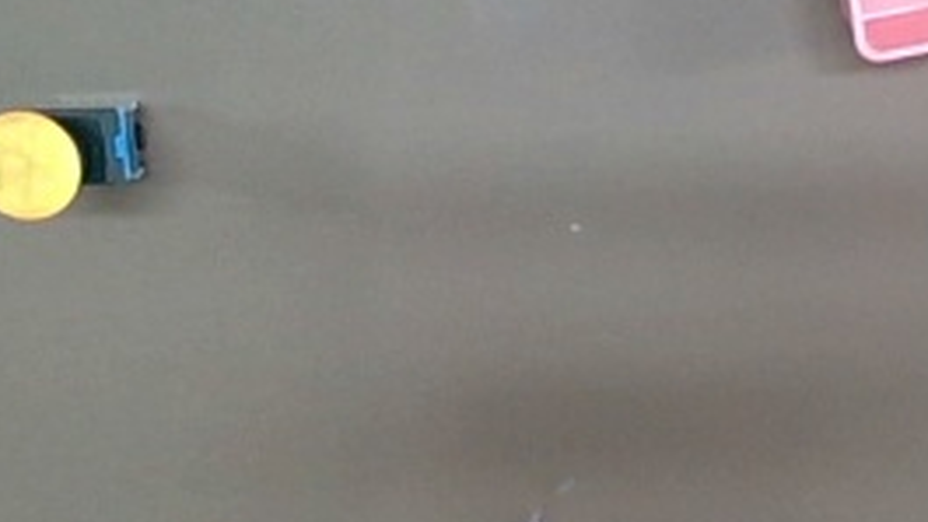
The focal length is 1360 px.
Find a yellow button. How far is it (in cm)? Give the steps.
Pixel: (26, 169)
Opposite edges: (1, 211), (48, 117)
Size in the image = √((48 - 1)² + (211 - 117)²) = 105 px
Actual size ≈ 3.9 cm
Depth = focal length × actual size / size in the image = 1360 × 3.9 / 105 = 50.5 cm
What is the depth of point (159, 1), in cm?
54.1
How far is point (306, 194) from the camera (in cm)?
55.9
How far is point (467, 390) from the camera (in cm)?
58.0
